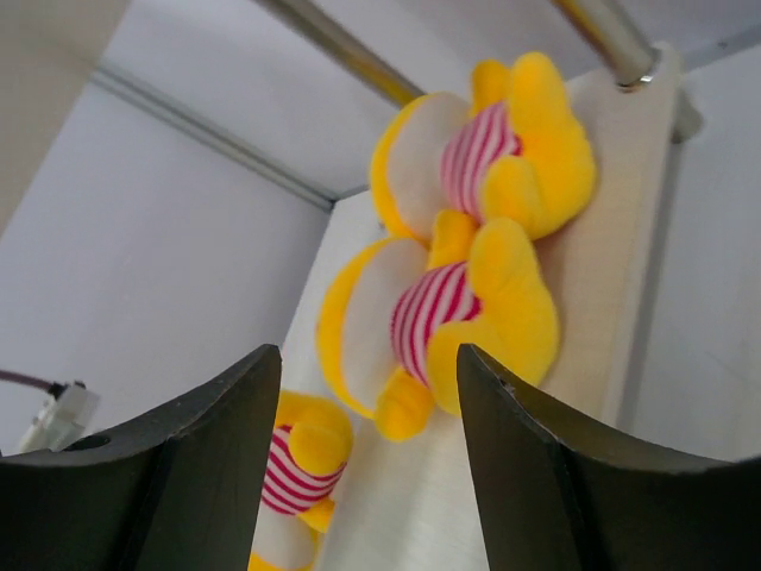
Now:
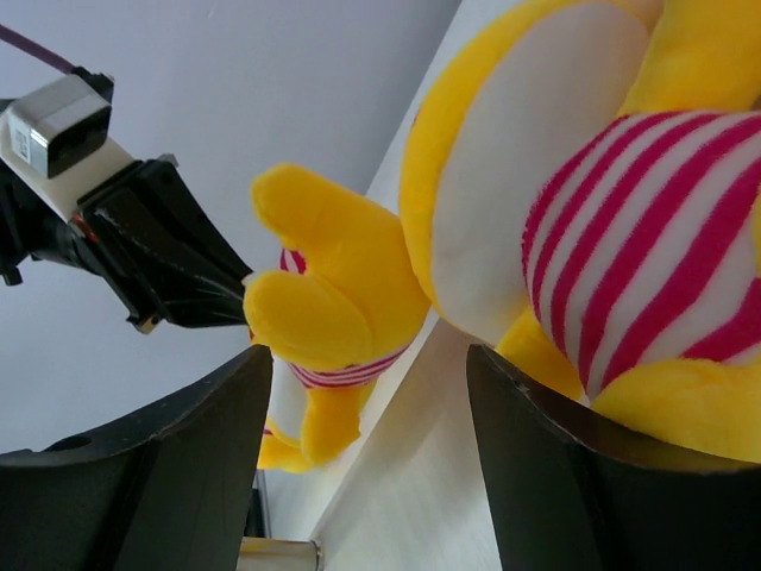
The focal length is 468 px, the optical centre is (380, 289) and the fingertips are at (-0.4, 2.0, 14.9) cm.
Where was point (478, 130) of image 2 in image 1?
[356, 297]
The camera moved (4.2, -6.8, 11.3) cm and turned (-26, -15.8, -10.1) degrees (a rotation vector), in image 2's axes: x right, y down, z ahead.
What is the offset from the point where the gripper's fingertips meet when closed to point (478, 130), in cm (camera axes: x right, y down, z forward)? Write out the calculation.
Same point in image 1: (356, 297)
Lens distortion: small
Without the rotation = (356, 297) rotated by (26, 15.8, 10.1) degrees = (513, 75)
Disparity in y = 75 - 130 = -55 px
Pixels from centre = 75 - 289 = -214 px
Depth = (focal length * move down - pixels from centre * move ahead) / disparity = (468 * (-6.8) - (-214) * 11.3) / (-55) = (-3182.4 - (-2418.2)) / (-55) = -764.2 / (-55) = 13.9 cm
Right of the camera = (x - centre x) * depth / focal length = (478 - 380) * 13.9 / 468 = 2.9 cm
Down from the camera = (y - centre y) * depth / focal length = (130 - 289) * 13.9 / 468 = -4.7 cm
From the fingertips = (right, down, depth) - fingertips = (2.9, -4.7, 13.9) - (-0.4, 2.0, 14.9) = (3.3, -6.7, -1.0) cm
Would closing now pinch that exact spot? no
